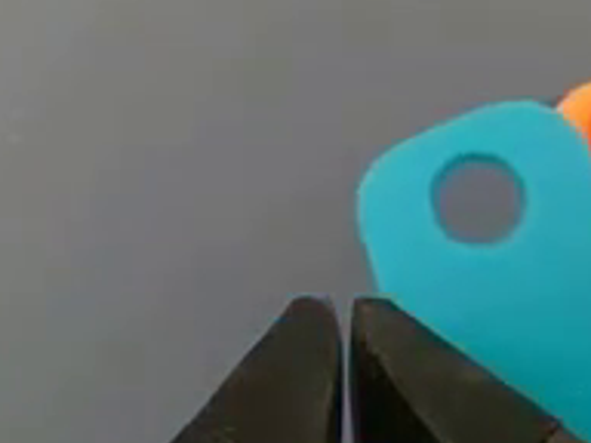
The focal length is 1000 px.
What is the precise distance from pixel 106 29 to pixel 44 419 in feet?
0.234

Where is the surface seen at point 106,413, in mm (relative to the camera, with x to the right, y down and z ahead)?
(-34, 34, 179)

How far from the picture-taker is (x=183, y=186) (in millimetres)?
177

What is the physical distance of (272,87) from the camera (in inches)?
6.87

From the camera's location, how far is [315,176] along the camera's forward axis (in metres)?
0.174

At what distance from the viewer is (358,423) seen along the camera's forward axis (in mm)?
94

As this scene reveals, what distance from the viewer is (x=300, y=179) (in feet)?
0.572

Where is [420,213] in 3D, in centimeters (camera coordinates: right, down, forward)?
(1.5, -0.1, 12.2)

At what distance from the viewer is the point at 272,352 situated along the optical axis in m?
0.090

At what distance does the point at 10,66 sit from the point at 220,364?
66 millimetres

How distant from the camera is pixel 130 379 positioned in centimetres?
17.8

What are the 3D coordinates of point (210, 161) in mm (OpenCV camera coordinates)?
(-15, -11, 176)

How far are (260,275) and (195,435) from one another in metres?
0.102

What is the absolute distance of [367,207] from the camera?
0.406 ft

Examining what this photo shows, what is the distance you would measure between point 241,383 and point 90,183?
0.103 meters

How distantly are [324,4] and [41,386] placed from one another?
0.085 m

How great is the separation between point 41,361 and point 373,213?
0.274 feet

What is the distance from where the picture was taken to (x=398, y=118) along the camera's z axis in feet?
0.566
